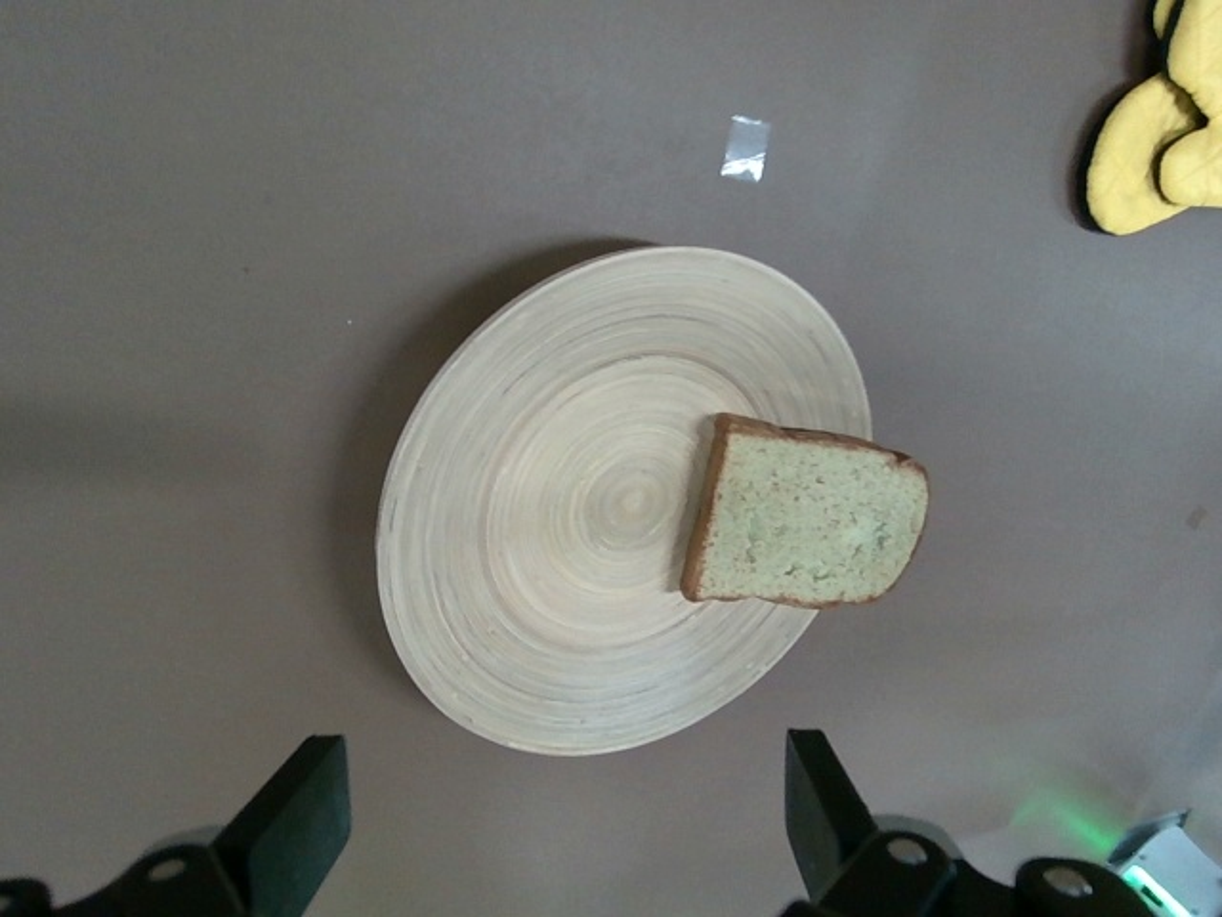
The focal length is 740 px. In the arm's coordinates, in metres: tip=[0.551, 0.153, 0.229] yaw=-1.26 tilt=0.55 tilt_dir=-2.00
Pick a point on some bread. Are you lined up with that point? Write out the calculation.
Bread: pixel (812, 516)
Going straight down, the gripper lands at: (406, 438)
Error right in the picture ≈ 0.228 m
Error up in the picture ≈ -0.095 m
Picture right, in the arm's axes = (cos(yaw), sin(yaw)) = (cos(-1.26), sin(-1.26)) = (0.306, -0.952)
Picture up, in the arm's axes = (-sin(yaw), cos(yaw)) = (0.952, 0.306)
Move = error right × picture right + error up × picture up = 0.228 × (0.306, -0.952) + (-0.095) × (0.952, 0.306) = (-0.021, -0.246) m
Target = tip + move = (0.551, 0.153) + (-0.021, -0.246) = (0.530, -0.093) m
Distance to move = √((-0.021)² + (-0.246)²) = 0.247 m
Lined up (within 0.02 m)? 0.247 ≥ 0.02, so no
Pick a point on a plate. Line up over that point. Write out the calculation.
Plate: pixel (537, 516)
Going straight down, the gripper lands at: (406, 438)
Error right in the picture ≈ 0.067 m
Error up in the picture ≈ -0.072 m
Picture right, in the arm's axes = (cos(yaw), sin(yaw)) = (cos(-1.26), sin(-1.26)) = (0.306, -0.952)
Picture up, in the arm's axes = (-sin(yaw), cos(yaw)) = (0.952, 0.306)
Move = error right × picture right + error up × picture up = 0.067 × (0.306, -0.952) + (-0.072) × (0.952, 0.306) = (-0.048, -0.086) m
Target = tip + move = (0.551, 0.153) + (-0.048, -0.086) = (0.503, 0.067) m
Distance to move = √((-0.048)² + (-0.086)²) = 0.098 m
Already lined up (within 0.02 m)? 0.098 ≥ 0.02, so no
